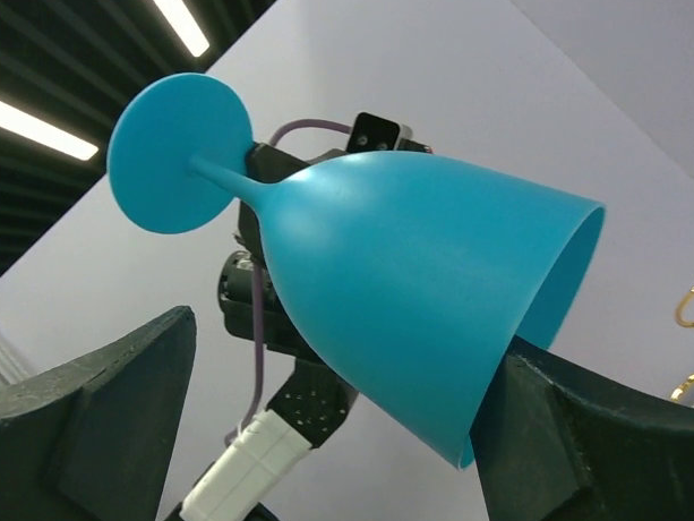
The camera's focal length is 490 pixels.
The point at <212, 42> or the point at <410, 346>: which one is farther away from the camera?
Options: the point at <410, 346> | the point at <212, 42>
the point at <212, 42>
how far apart the point at <208, 384> and the point at <212, 42>
Options: 2.700 metres | 1.278 metres | 0.605 metres
2.700 metres
Range to the point at <78, 159>?
Options: 2.954 metres | 11.754 metres | 5.893 metres
2.954 metres
